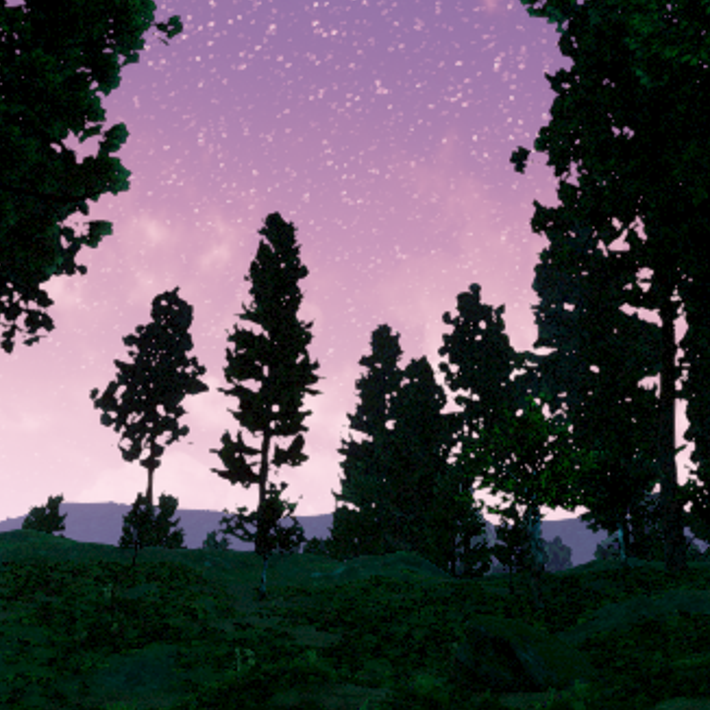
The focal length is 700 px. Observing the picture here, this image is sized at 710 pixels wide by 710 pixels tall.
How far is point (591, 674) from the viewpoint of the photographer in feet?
49.1

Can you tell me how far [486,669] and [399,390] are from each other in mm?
60787

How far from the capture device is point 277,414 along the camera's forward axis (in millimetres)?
46890

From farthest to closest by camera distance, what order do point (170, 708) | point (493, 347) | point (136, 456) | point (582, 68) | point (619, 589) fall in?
1. point (493, 347)
2. point (136, 456)
3. point (582, 68)
4. point (619, 589)
5. point (170, 708)

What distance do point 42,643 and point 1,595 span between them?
27.5ft

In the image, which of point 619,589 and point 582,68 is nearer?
point 619,589

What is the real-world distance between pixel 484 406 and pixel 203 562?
98.5 feet

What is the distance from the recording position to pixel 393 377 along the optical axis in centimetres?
7432

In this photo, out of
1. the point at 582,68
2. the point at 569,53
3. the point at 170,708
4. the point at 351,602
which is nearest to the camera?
the point at 170,708

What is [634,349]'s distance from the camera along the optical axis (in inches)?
2540

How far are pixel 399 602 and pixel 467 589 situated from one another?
10.1 feet

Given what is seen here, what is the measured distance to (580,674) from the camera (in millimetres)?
14834

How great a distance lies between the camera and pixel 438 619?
1079 inches

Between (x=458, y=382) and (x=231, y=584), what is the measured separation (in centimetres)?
3129

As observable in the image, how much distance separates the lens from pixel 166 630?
74.6 ft

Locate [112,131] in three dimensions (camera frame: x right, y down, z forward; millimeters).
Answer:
(-6119, -5638, 16870)

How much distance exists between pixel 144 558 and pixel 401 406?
33.4 metres

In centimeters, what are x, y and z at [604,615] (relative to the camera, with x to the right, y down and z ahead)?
(752, 779, 2219)

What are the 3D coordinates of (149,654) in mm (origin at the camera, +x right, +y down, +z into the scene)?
(-6011, 8585, 20734)

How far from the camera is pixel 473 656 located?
50.4 ft

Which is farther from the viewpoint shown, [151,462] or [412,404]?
[412,404]

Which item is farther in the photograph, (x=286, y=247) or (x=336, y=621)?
(x=286, y=247)

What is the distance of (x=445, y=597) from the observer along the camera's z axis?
99.6ft
